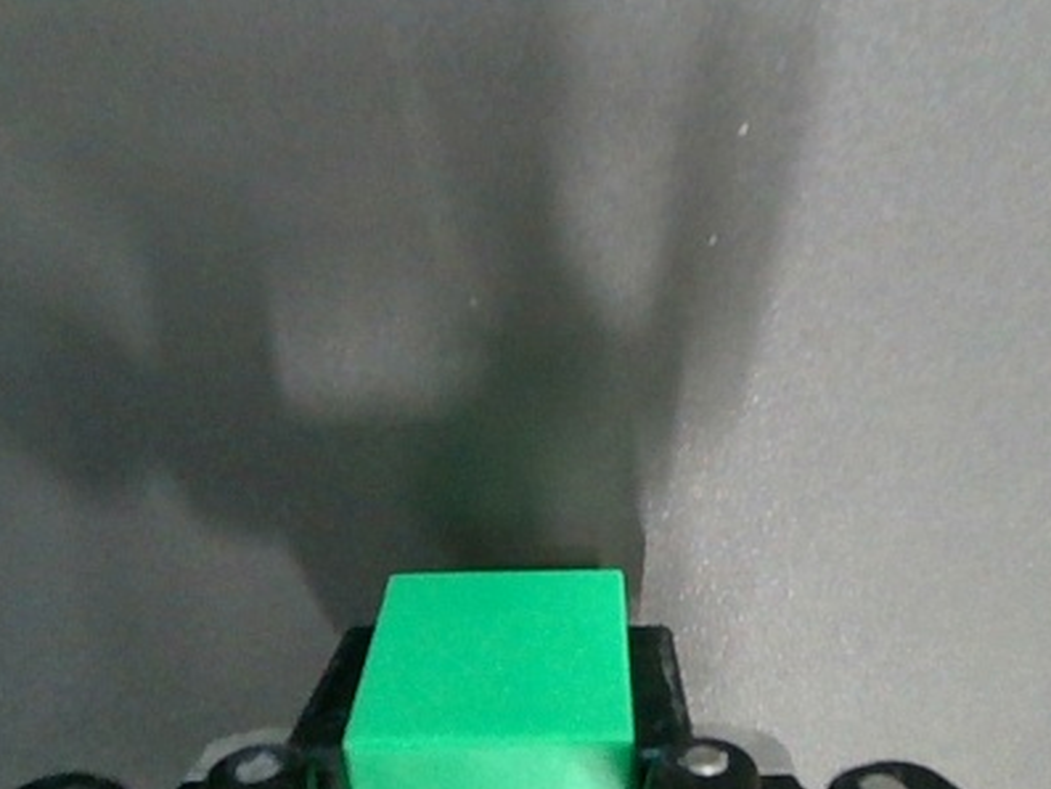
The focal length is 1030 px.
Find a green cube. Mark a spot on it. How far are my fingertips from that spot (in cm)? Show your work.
Where the fingertips would meet: pixel (510, 730), depth ≈ 16.4 cm
Green cube: pixel (493, 747), depth ≈ 11.8 cm
Forward = object depth − fingertip depth = 11.8 − 16.4 = -4.6 cm
Right of the fingertips ≈ 0.1 cm
Down from the fingertips ≈ -1.5 cm
Straight-line distance = √(forward² + right² + down²) = √((-4.6)² + 0.1² + (-1.5)²) = 4.8 cm
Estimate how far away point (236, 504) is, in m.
0.155
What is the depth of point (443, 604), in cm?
14.2
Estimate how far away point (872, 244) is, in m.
0.143
